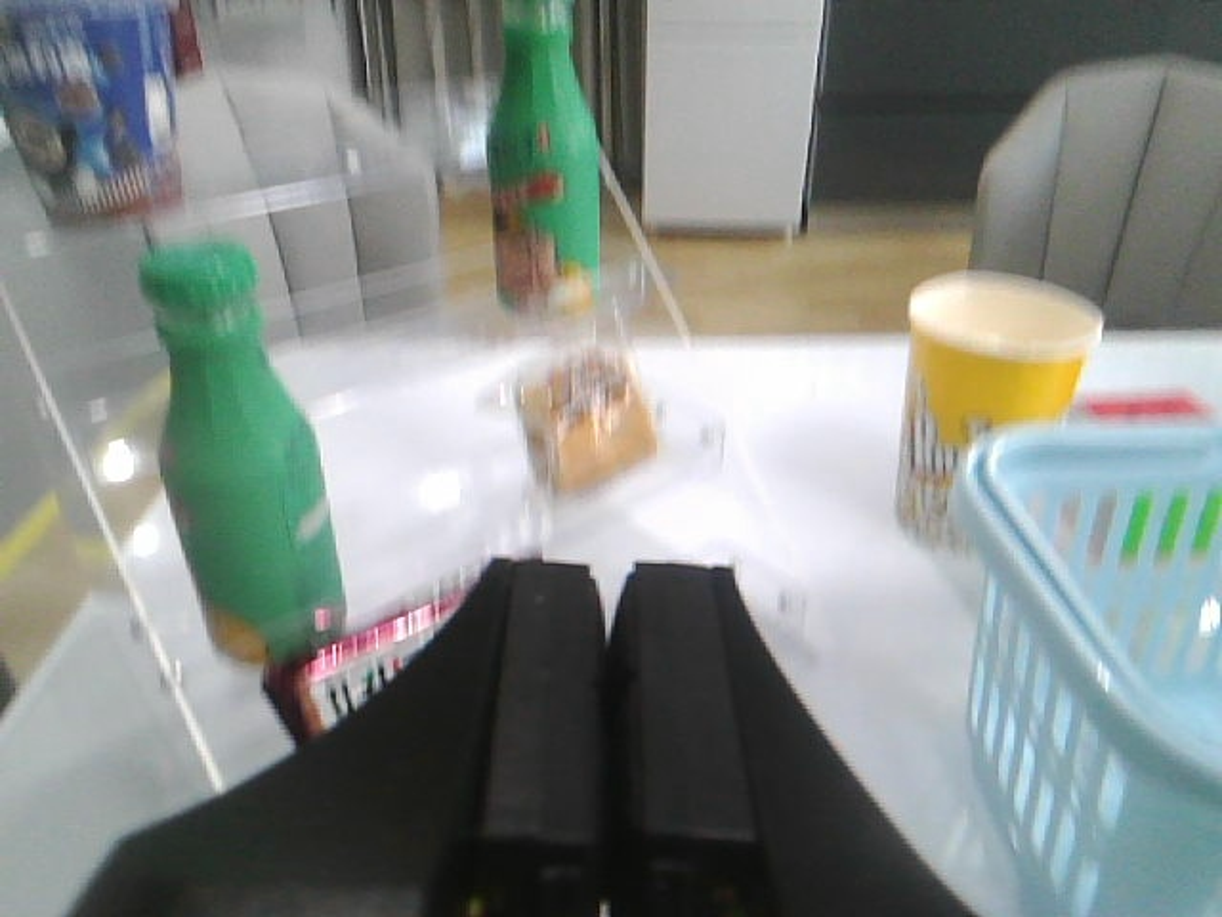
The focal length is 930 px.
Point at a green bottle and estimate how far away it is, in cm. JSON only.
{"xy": [239, 447], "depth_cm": 39.1}
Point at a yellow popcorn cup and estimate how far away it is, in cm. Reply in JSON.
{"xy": [986, 344], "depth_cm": 58.0}
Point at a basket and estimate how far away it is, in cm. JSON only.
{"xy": [1093, 524], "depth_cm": 48.7}
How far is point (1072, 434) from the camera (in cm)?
46.9
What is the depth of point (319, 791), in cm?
7.0
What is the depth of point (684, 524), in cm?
71.2
